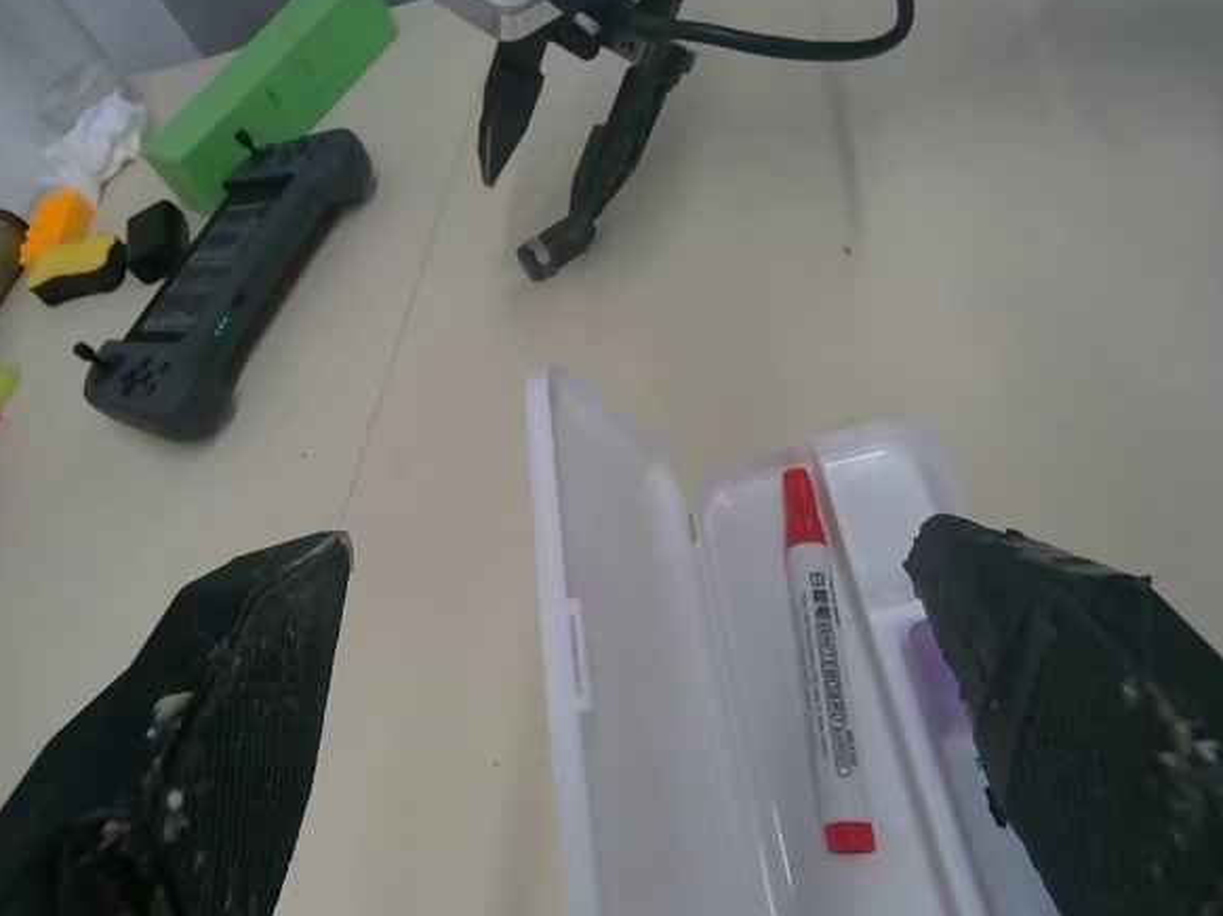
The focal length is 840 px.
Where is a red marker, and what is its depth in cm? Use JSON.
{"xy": [843, 794], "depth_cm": 25.0}
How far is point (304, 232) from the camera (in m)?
0.494
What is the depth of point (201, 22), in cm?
81.6
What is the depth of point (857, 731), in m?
0.260
